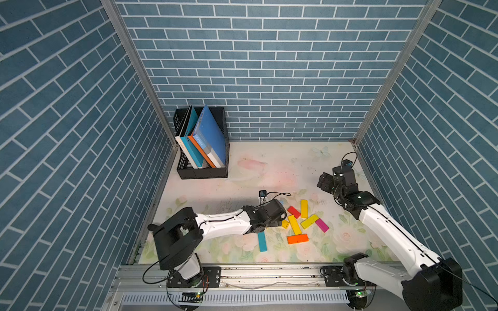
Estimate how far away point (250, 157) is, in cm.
115.8
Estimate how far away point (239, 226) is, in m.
0.554
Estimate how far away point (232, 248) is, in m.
0.829
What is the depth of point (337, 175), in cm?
63.6
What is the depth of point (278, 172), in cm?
108.7
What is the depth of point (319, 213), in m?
0.934
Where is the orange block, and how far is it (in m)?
(294, 239), 0.851 m
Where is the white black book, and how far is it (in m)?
(190, 159), 0.933 m
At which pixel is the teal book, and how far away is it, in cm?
(193, 152), 89.3 cm
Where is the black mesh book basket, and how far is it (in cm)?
(186, 169), 110.4 cm
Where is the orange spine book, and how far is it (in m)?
(206, 158), 0.944 m
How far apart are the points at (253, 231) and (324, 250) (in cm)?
40.6
